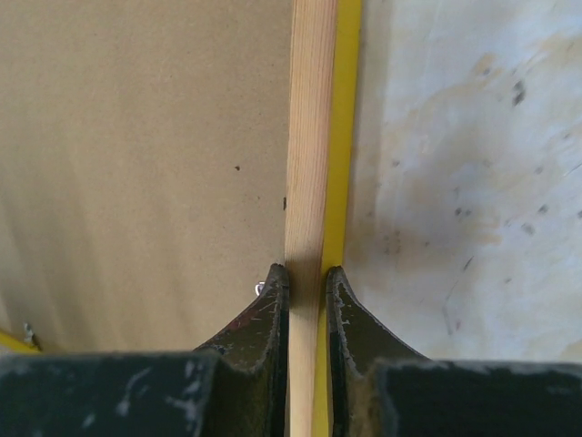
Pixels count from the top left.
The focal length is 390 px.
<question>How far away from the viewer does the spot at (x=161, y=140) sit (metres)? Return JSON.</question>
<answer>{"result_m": 0.181}</answer>
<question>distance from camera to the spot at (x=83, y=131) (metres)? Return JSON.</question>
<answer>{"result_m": 0.207}</answer>
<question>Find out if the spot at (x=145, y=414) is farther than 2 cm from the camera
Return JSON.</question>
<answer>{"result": true}</answer>
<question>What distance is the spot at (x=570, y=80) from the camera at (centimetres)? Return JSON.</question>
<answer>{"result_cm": 10.3}</answer>
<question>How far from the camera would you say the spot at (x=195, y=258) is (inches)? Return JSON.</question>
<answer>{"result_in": 7.4}</answer>
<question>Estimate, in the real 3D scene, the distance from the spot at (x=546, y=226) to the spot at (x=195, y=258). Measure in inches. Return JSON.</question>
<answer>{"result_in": 5.7}</answer>
